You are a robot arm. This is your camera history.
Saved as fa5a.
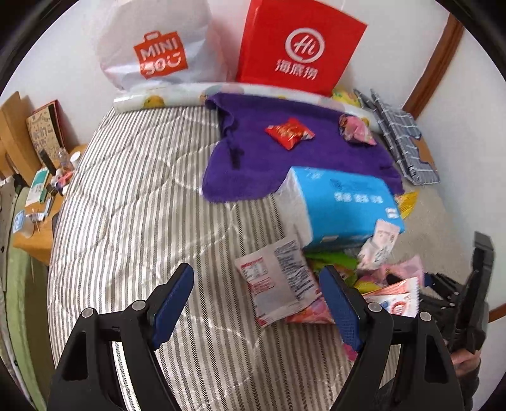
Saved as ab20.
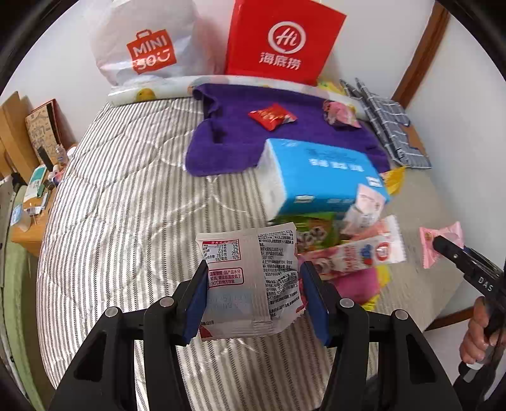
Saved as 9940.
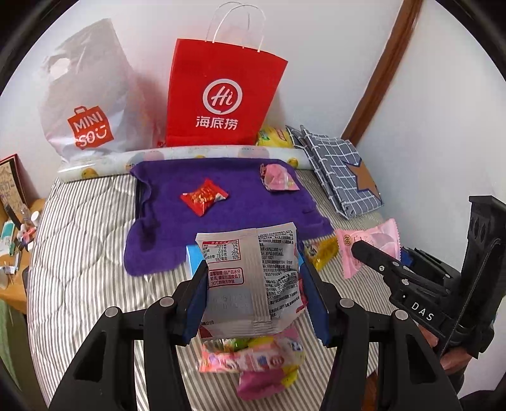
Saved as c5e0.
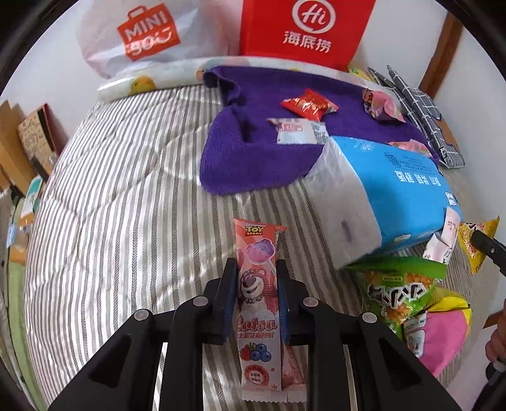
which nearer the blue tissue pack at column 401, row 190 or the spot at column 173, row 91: The blue tissue pack at column 401, row 190.
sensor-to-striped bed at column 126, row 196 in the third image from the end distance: 0.196m.
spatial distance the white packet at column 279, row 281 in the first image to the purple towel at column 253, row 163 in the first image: 0.166m.
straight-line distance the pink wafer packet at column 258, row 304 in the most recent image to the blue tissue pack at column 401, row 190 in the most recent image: 0.116m.
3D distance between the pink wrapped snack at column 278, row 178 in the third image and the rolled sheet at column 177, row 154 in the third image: 0.213m.
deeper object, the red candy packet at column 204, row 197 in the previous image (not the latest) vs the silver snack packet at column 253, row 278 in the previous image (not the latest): The red candy packet.
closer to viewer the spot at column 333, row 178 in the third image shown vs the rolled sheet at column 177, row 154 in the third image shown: The rolled sheet at column 177, row 154 in the third image shown.
